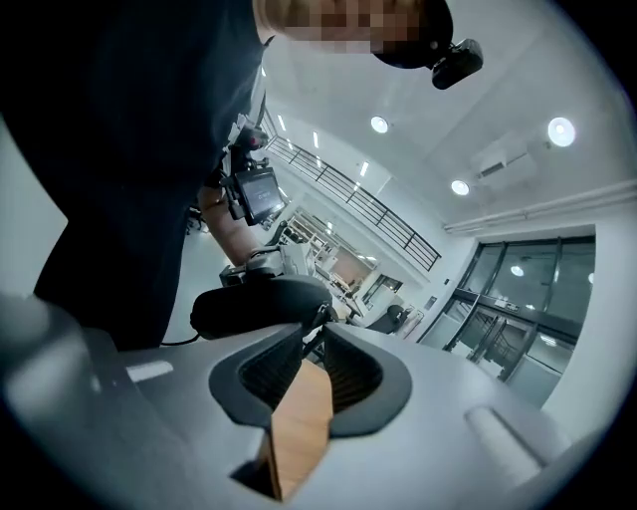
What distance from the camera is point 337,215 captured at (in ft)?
15.236

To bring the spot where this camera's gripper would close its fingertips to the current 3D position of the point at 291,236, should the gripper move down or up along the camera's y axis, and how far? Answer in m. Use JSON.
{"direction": "up", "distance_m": 0.496}

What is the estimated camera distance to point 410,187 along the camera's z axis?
4472 millimetres

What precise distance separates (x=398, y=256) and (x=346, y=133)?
4.415 m

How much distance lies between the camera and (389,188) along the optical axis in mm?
4619

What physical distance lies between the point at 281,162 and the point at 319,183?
1.673 m

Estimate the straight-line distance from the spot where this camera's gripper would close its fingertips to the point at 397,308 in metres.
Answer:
1.772

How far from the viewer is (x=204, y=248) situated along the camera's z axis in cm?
227.5

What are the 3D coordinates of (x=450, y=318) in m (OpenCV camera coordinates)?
(3.404, 1.733, 2.860)

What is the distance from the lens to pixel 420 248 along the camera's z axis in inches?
169.96

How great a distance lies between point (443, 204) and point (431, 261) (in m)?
1.925

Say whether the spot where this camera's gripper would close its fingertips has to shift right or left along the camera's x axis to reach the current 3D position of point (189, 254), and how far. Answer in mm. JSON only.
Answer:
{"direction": "left", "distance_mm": 1875}

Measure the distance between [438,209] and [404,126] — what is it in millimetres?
2889

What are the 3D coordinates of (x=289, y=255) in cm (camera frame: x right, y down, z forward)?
(-4.2, 0.9, 23.6)

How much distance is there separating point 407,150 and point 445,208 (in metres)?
2.252

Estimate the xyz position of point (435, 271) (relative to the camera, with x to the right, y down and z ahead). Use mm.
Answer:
(3791, 685, 4016)

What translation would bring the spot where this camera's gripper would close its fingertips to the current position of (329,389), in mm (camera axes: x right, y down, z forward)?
(64, 517, 373)

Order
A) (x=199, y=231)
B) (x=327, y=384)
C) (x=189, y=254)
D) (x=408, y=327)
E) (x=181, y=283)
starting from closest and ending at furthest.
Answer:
(x=327, y=384) < (x=181, y=283) < (x=189, y=254) < (x=199, y=231) < (x=408, y=327)

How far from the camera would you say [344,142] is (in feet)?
15.389

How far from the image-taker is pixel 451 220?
4038mm

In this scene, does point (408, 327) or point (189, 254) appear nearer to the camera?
point (189, 254)

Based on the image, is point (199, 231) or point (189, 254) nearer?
point (189, 254)

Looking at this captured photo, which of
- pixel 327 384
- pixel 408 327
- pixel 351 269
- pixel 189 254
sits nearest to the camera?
pixel 327 384

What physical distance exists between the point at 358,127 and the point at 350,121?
33.4 cm

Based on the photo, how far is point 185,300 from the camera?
4.339ft

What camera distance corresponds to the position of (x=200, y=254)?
6.812 ft

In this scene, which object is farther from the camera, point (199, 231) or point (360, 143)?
point (360, 143)
